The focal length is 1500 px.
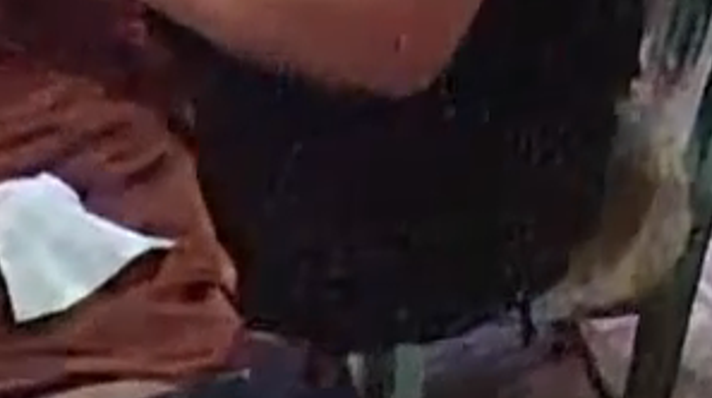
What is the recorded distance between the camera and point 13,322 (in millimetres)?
793

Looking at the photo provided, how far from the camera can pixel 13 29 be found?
111.0cm

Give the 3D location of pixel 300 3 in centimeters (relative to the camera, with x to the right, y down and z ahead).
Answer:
(-3.5, -12.3, 94.5)

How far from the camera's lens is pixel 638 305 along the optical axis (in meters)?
1.209

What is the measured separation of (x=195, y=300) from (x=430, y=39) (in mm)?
250

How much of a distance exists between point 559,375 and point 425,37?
0.394m

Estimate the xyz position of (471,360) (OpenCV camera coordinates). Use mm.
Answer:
(91, 128, 1189)

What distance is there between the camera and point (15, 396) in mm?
739

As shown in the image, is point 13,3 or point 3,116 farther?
point 13,3

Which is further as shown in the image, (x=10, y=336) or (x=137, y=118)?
(x=137, y=118)

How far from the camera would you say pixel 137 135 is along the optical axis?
0.963 metres

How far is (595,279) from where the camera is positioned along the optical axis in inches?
46.23

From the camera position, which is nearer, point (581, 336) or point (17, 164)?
point (17, 164)

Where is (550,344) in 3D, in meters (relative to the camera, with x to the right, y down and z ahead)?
(0.157, 0.118, 1.210)

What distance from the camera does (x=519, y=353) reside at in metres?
1.198

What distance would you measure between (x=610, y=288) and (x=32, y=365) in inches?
22.22

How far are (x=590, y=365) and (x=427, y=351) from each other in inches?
6.39

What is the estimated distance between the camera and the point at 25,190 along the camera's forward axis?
2.750 ft

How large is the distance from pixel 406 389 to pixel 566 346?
137 mm

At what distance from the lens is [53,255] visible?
2.699 ft

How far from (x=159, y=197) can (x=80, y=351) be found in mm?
135

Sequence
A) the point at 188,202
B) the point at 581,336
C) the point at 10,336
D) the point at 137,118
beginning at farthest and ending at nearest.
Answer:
the point at 581,336
the point at 137,118
the point at 188,202
the point at 10,336

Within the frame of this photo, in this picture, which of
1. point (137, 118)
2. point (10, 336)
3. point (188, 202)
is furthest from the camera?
point (137, 118)
